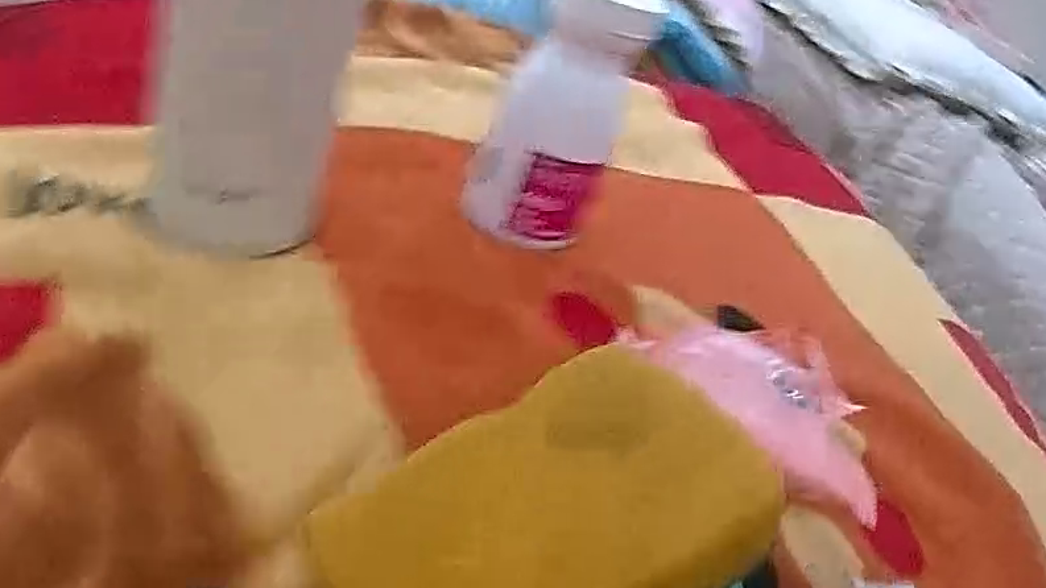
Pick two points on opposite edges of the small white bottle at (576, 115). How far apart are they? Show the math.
Real size ≈ 4.5 cm
Endpoints: (507, 84), (619, 134)
Apparent size = sqrt((619 - 507)^2 + (134 - 84)^2) = 123 px
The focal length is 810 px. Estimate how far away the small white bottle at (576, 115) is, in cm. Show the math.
Distance from the camera = focal length * real size / apparent size = 810 * 4.5 / 123 = 29.6 cm
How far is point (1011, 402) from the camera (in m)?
0.384
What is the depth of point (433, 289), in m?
0.274
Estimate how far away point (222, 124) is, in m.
0.222
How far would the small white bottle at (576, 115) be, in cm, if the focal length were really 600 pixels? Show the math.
Distance from the camera = focal length * real size / apparent size = 600 * 4.5 / 123 = 22.0 cm
